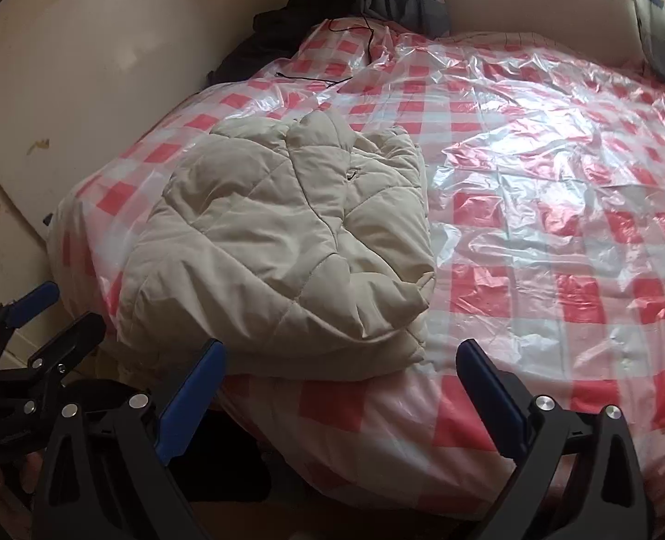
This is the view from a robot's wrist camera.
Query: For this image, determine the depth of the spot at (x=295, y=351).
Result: 16 cm
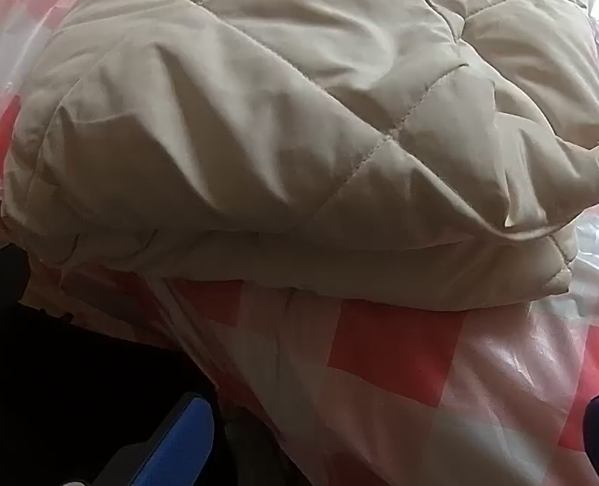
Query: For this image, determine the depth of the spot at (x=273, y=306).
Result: 22 cm
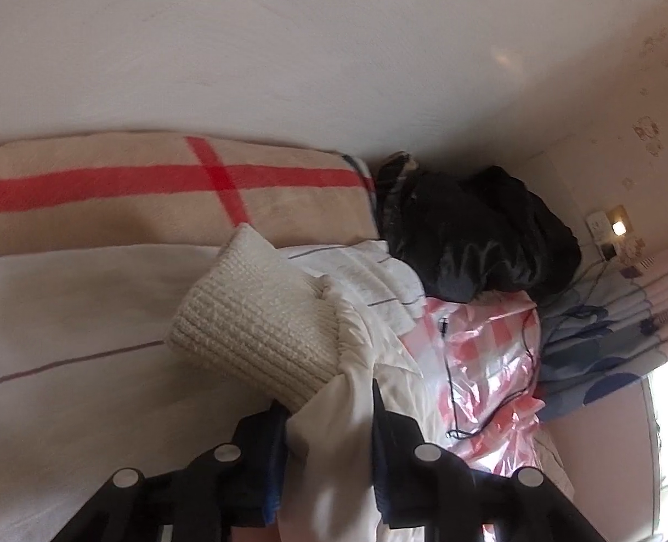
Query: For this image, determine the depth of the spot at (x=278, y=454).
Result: 8 cm
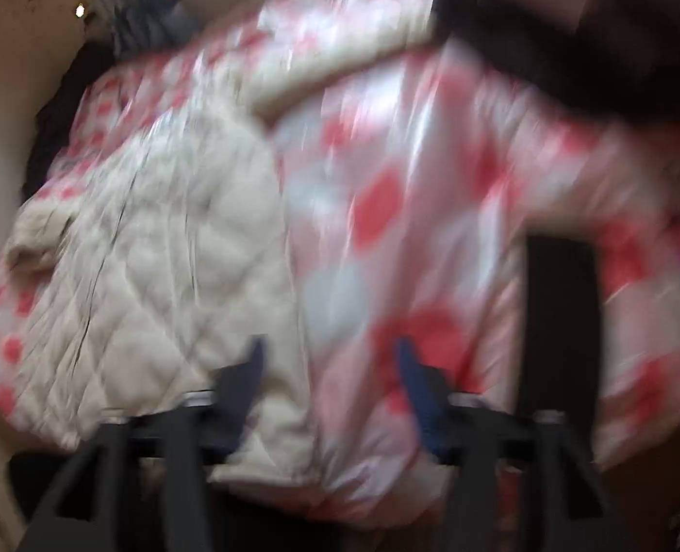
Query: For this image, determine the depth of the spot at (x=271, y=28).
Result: 50 cm
